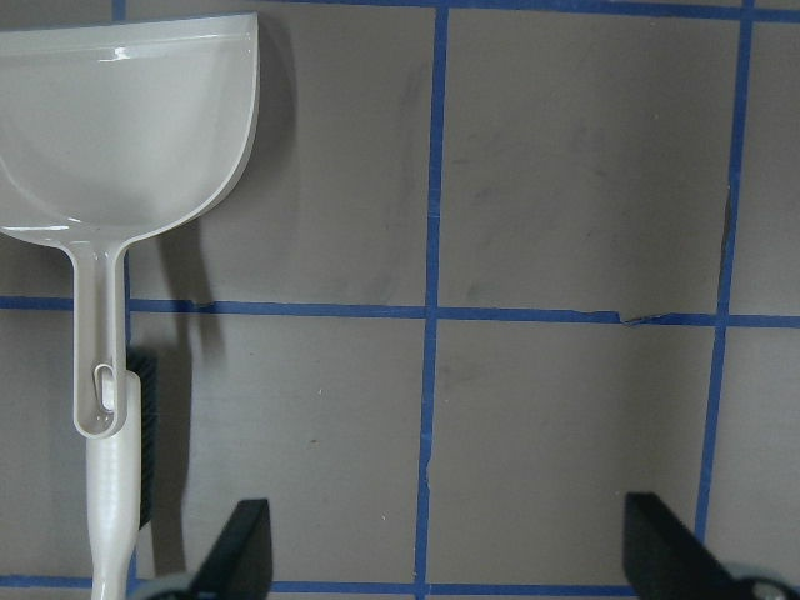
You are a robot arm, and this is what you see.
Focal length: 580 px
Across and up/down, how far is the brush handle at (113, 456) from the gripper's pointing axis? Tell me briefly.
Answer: Shift 219 millimetres left and 77 millimetres down.
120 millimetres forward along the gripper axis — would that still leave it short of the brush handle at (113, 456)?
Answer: yes
